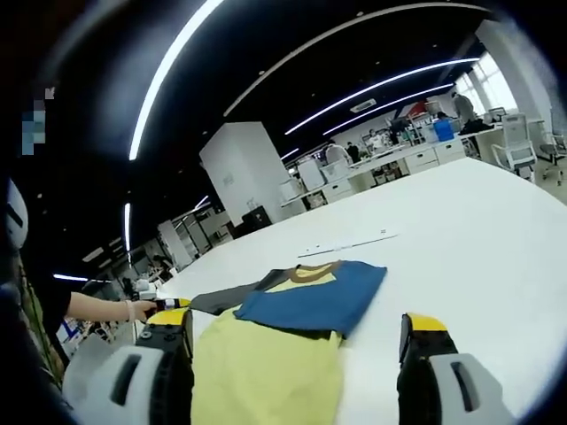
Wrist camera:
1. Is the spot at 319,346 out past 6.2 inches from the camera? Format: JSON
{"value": true}
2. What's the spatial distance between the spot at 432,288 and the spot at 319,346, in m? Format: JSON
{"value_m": 0.172}
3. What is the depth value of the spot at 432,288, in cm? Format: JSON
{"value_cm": 19.4}
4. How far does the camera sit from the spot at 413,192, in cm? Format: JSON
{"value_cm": 57.5}
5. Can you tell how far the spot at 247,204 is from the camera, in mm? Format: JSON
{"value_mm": 3043}
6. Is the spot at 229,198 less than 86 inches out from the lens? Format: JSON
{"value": false}
